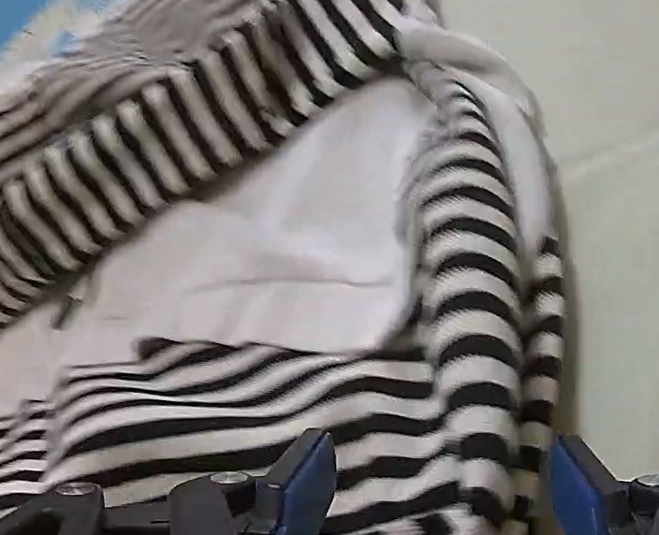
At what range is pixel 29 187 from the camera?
39.0 cm

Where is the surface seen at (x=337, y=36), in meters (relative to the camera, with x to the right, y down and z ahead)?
(0.002, -0.132, 0.383)

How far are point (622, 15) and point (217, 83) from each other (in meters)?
0.223

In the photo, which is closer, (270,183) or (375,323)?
(375,323)

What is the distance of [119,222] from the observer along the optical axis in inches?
15.34

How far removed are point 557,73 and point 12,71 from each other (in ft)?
1.821

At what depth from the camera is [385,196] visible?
1.072 feet

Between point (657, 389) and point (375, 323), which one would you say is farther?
point (375, 323)

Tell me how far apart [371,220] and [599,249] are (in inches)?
4.25

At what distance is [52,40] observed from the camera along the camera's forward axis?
2.073 feet

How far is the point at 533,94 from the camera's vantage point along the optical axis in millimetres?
321

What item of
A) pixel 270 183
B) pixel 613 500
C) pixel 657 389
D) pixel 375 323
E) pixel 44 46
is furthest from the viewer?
pixel 44 46

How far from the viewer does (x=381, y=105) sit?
359 mm

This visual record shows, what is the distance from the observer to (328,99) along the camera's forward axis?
377 mm

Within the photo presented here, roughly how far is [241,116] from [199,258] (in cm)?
8.3

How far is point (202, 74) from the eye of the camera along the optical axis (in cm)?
38.2

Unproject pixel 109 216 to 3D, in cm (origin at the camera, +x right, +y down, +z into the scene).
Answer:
(-12.9, -3.0, 39.0)

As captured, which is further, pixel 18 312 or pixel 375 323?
pixel 18 312

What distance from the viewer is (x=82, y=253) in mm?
395

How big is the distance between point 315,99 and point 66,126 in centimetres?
16.4

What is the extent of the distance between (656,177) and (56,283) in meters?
0.340

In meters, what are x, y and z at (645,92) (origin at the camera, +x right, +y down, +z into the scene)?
(0.144, -0.083, 0.292)

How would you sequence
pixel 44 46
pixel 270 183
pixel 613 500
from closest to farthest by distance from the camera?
pixel 613 500 → pixel 270 183 → pixel 44 46
